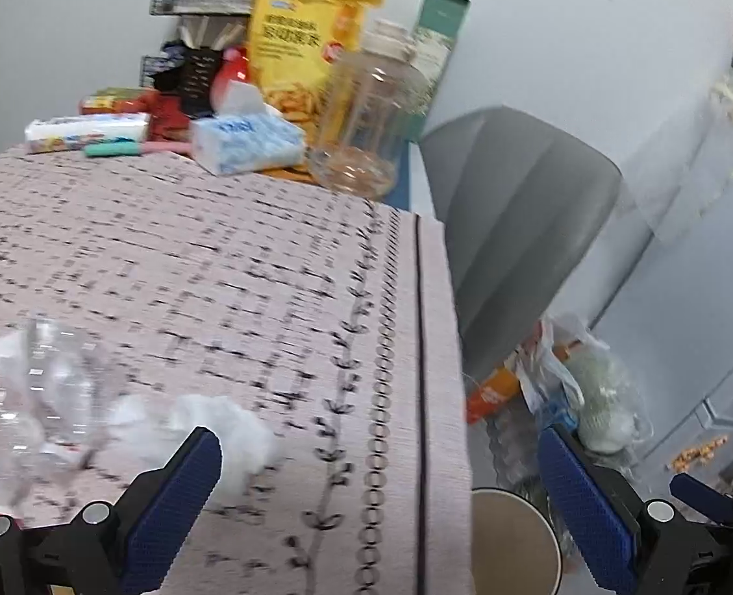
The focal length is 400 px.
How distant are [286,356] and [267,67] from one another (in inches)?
19.90

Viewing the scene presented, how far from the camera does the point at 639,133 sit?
79.0 cm

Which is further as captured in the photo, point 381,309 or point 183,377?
point 381,309

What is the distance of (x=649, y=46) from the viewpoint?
0.649 metres

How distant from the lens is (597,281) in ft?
3.498

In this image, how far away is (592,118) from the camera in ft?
2.612

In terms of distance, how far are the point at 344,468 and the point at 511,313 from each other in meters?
0.519

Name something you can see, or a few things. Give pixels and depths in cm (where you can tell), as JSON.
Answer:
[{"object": "white tissue wad", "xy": [234, 427], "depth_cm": 18.6}, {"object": "crumpled clear wrapper", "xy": [26, 414]}, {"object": "pink patterned tablecloth", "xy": [247, 267], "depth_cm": 32.9}]

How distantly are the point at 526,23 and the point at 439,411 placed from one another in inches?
34.48

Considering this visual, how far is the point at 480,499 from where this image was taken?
56.4 cm

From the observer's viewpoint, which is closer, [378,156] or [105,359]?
[105,359]

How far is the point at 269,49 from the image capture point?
53.4 cm

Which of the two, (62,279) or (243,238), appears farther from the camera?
(243,238)

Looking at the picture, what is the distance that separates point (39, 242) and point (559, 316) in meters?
1.211

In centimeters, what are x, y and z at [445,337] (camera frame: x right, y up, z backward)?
(6.6, -3.3, -33.1)

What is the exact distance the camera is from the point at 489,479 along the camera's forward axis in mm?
1052

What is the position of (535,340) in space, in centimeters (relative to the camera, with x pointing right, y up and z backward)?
(47.4, -11.7, -105.0)

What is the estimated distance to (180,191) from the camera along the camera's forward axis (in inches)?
15.92
